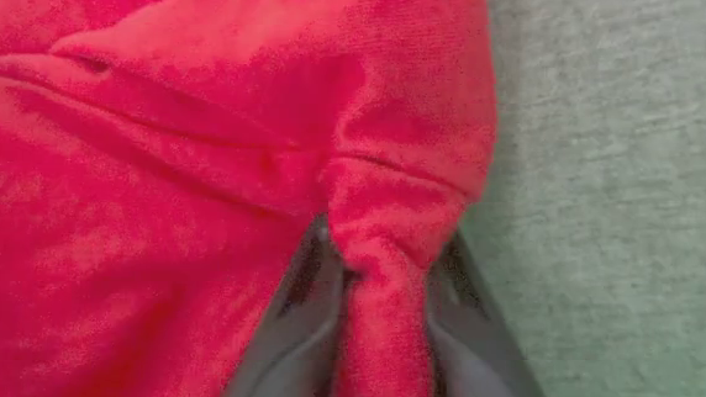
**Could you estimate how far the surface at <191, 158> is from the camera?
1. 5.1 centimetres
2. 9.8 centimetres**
2. 9.8 centimetres

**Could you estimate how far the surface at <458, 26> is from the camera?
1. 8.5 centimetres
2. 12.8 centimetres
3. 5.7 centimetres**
1. 8.5 centimetres

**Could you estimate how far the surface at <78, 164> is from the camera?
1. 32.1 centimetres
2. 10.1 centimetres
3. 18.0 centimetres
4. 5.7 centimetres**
2. 10.1 centimetres

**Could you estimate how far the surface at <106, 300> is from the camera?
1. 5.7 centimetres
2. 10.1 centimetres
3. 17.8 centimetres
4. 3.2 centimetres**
2. 10.1 centimetres

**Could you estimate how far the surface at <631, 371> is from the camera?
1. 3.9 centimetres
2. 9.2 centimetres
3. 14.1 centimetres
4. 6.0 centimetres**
2. 9.2 centimetres

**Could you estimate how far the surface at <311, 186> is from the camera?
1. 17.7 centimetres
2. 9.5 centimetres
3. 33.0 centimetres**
2. 9.5 centimetres

